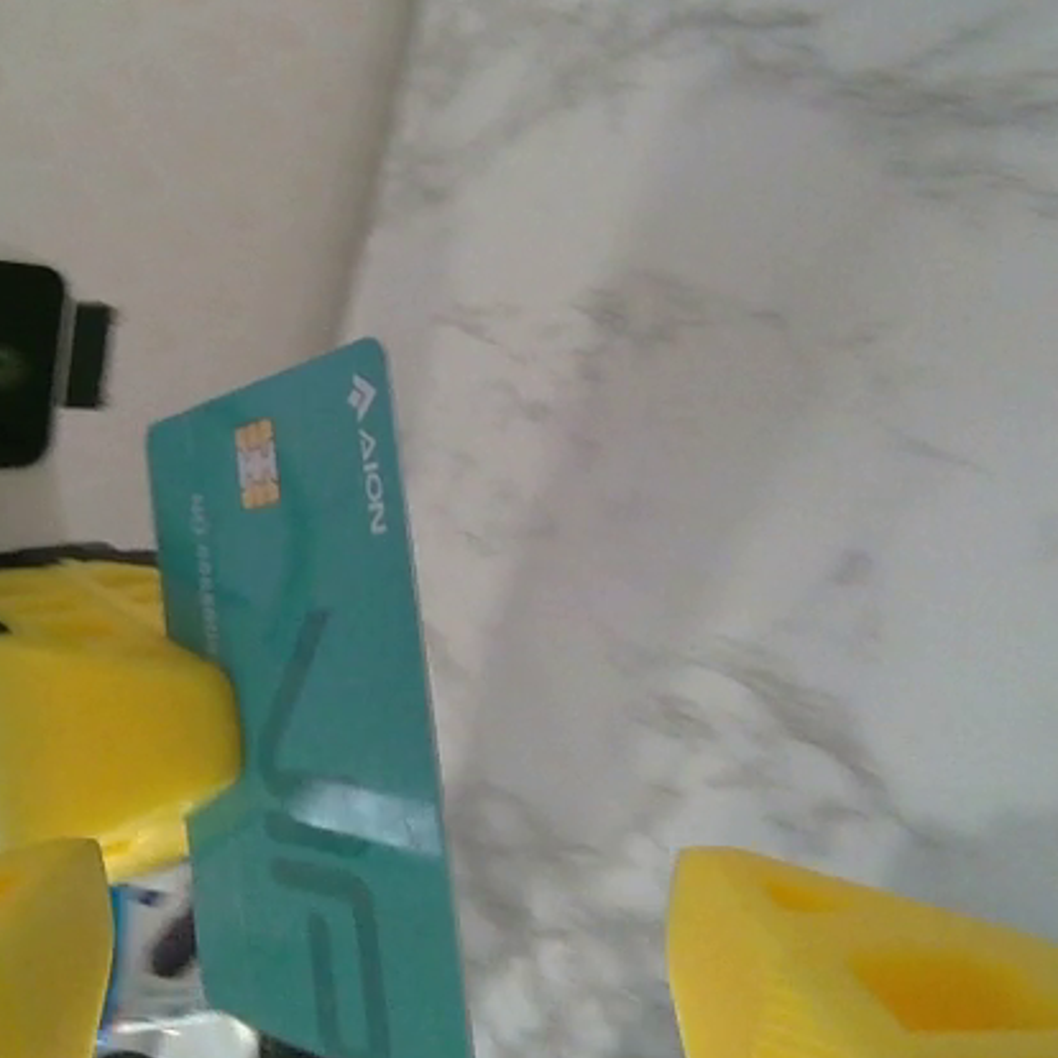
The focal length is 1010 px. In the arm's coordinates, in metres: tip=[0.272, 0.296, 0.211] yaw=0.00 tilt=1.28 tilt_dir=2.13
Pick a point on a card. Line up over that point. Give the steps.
Card: pixel (307, 729)
Going straight down, the gripper lands: right of the image
Error right in the image ≈ -0.024 m
Error up in the image ≈ 0.023 m
Image right, in the arm's axes = (cos(yaw), sin(yaw)) = (cos(0.00), sin(0.00)) = (1.000, 0.000)
Image up, in the arm's axes = (-sin(yaw), cos(yaw)) = (0.000, 1.000)
Move = error right * image right + error up * image up = -0.024 * (1.000, 0.000) + 0.023 * (0.000, 1.000) = (-0.024, 0.023) m
Goal = tip + move = (0.272, 0.296) + (-0.024, 0.023) = (0.248, 0.319) m
Distance to move = sqrt((-0.024)^2 + 0.023^2) = 0.033 m
Already lined up (within 0.02 m)? 0.033 >= 0.02, so no
